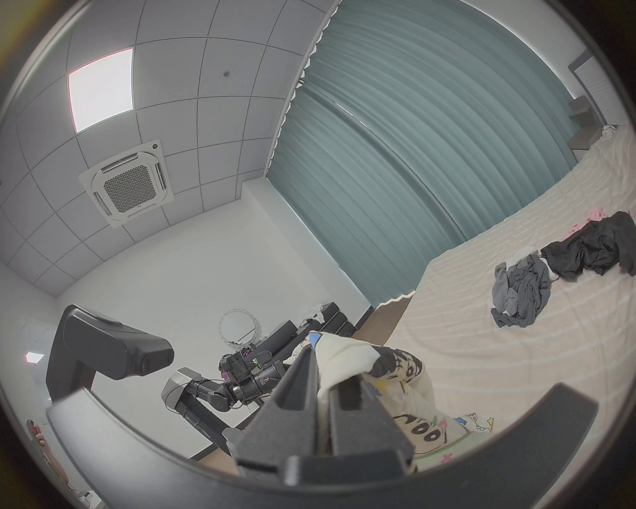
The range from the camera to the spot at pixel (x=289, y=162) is 2.35m.
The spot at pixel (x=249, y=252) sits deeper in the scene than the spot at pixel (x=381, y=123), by 1.22m.
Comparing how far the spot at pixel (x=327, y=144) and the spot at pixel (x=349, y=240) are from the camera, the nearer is the spot at pixel (x=327, y=144).
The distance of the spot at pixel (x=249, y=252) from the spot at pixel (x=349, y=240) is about 1.51m.
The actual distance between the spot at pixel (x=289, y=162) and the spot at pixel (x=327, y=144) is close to 0.78m.
